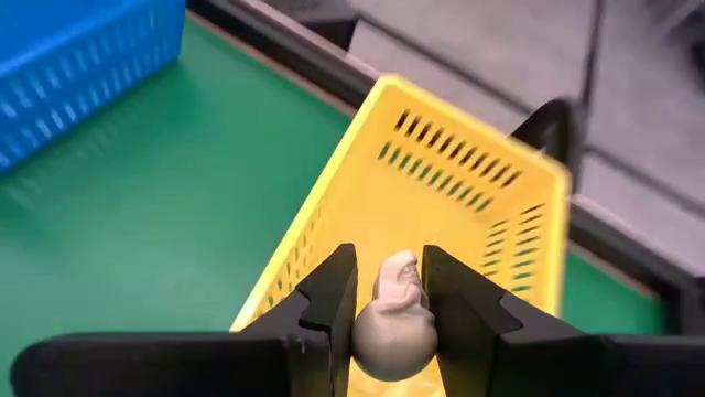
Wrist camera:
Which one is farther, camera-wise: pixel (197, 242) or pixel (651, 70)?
Pixel (651, 70)

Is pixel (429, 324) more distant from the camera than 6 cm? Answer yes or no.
Yes

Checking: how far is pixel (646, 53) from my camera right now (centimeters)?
Approx. 186.4 cm

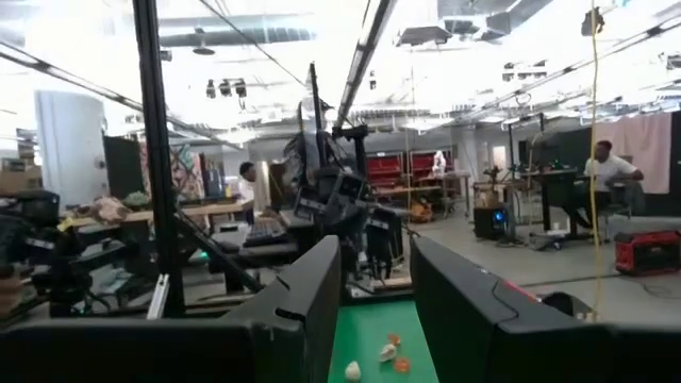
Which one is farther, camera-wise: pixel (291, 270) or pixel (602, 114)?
Pixel (602, 114)

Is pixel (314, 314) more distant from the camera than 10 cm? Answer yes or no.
No

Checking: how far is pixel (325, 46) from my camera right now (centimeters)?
Approx. 370.3 cm

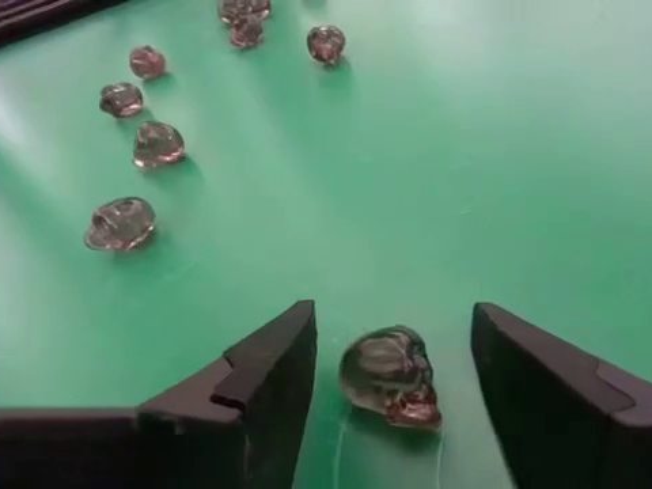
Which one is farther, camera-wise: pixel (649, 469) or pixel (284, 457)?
Pixel (284, 457)

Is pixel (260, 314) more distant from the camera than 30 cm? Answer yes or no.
No

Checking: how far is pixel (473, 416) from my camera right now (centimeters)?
Approx. 10.2 cm

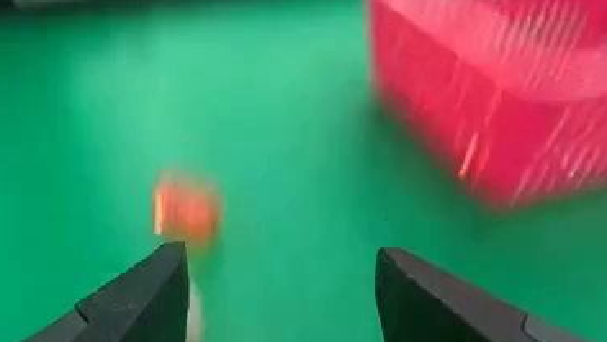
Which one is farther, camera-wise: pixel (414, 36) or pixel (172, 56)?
Pixel (172, 56)

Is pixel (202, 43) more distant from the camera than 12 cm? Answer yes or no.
Yes

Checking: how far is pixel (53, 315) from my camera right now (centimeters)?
Approx. 14.2 cm

